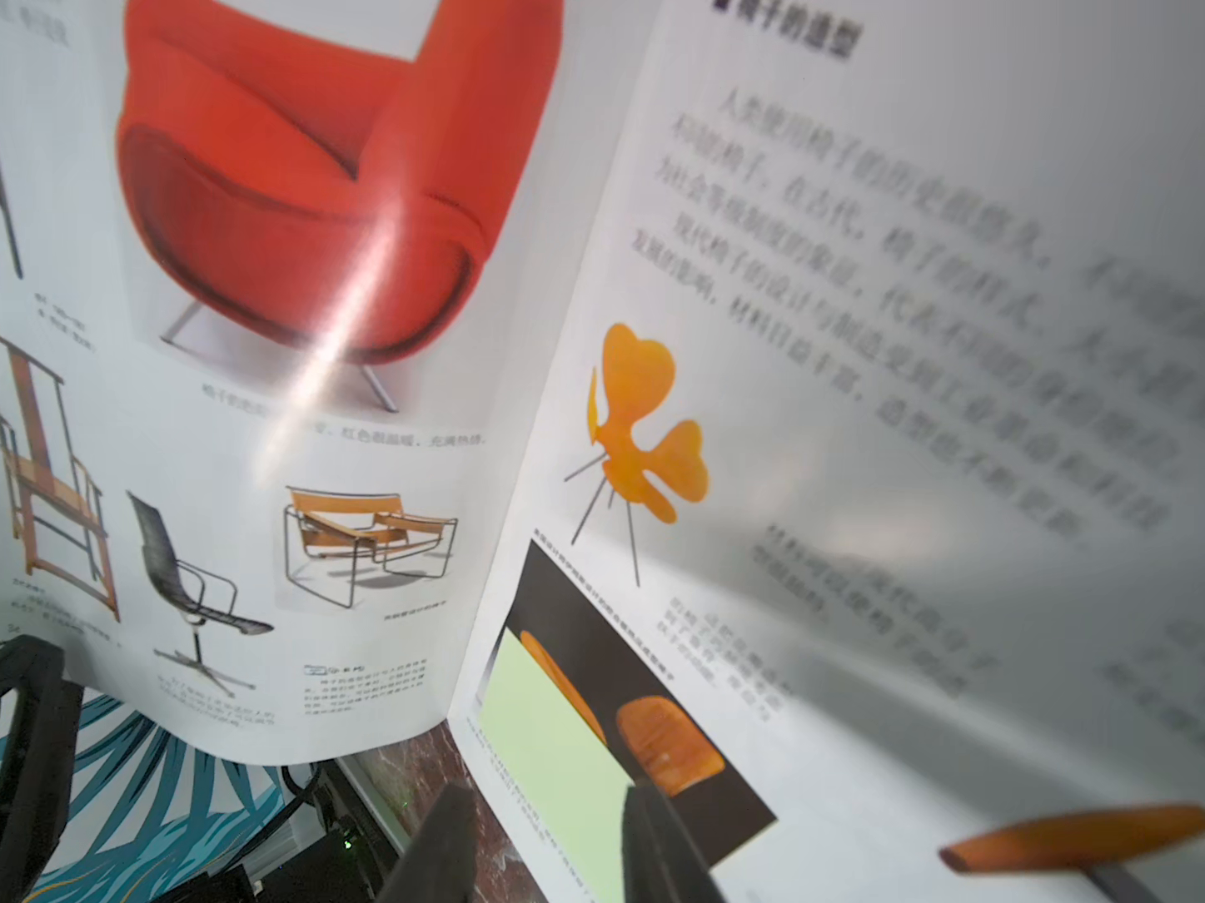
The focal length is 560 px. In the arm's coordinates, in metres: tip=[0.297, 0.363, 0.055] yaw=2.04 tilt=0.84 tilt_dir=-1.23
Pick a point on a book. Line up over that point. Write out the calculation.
Book: pixel (722, 397)
Spot straight below the gripper: (695, 692)
Error right in the picture: about 0.001 m
Error up in the picture: about 0.061 m
Picture right, in the arm's axes = (cos(yaw), sin(yaw)) = (cos(2.04), sin(2.04)) = (-0.452, 0.892)
Picture up, in the arm's axes = (-sin(yaw), cos(yaw)) = (-0.892, -0.452)
Move = error right * picture right + error up * picture up = 0.001 * (-0.452, 0.892) + 0.061 * (-0.892, -0.452) = (-0.055, -0.027) m
Goal = tip + move = (0.297, 0.363) + (-0.055, -0.027) = (0.242, 0.336) m
Distance to move = sqrt((-0.055)^2 + (-0.027)^2) = 0.061 m
Lined up already (within 0.02 m)? 0.061 >= 0.02, so no
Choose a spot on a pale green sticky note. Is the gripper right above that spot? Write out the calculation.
Pale green sticky note: pixel (572, 781)
Spot straight below the gripper: (695, 692)
Error right in the picture: about -0.038 m
Error up in the picture: about -0.056 m
Picture right, in the arm's axes = (cos(yaw), sin(yaw)) = (cos(2.04), sin(2.04)) = (-0.452, 0.892)
Picture up, in the arm's axes = (-sin(yaw), cos(yaw)) = (-0.892, -0.452)
Move = error right * picture right + error up * picture up = -0.038 * (-0.452, 0.892) + (-0.056) * (-0.892, -0.452) = (0.067, -0.009) m
Goal = tip + move = (0.297, 0.363) + (0.067, -0.009) = (0.364, 0.354) m
Distance to move = sqrt(0.067^2 + (-0.009)^2) = 0.068 m
Lined up (within 0.02 m)? 0.068 >= 0.02, so no
